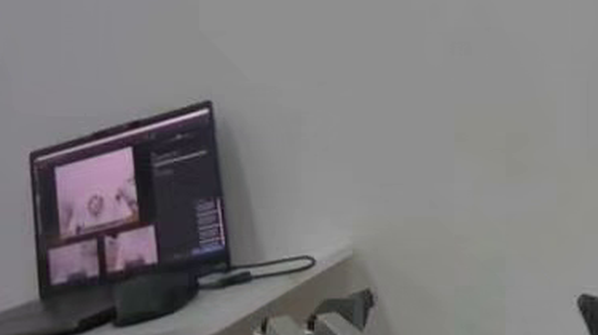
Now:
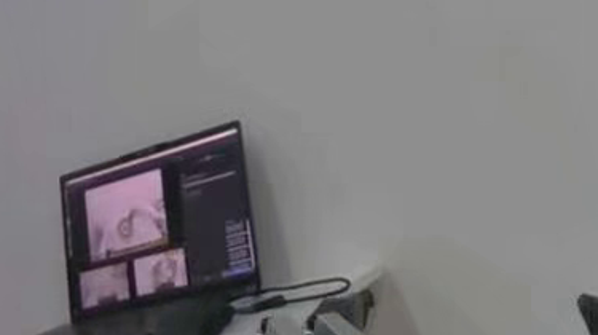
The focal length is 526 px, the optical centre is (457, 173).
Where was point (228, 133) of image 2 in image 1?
[200, 112]
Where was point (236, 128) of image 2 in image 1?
[208, 108]
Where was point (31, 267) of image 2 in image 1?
out of view
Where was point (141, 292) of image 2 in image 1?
[110, 269]
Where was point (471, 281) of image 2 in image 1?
[437, 263]
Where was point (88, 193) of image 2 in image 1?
[58, 170]
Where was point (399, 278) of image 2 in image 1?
[367, 258]
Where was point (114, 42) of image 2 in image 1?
[86, 18]
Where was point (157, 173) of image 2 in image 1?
[128, 151]
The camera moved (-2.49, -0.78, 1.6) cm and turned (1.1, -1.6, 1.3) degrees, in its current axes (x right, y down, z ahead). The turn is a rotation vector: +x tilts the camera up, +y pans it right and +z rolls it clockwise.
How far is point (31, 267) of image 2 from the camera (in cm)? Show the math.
Same point in image 1: out of view, so can't triangulate
Estimated depth ≈ 95.1 cm
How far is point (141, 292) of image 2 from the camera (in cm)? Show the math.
Same point in image 1: (110, 269)
Lens distortion: small
Without the rotation = (110, 269) rotated by (-1.1, 1.6, -1.3) degrees = (132, 285)
Parallax in x = 132 − 141 = -9 px, too small to triangulate
Estimated depth ≈ 82.3 cm
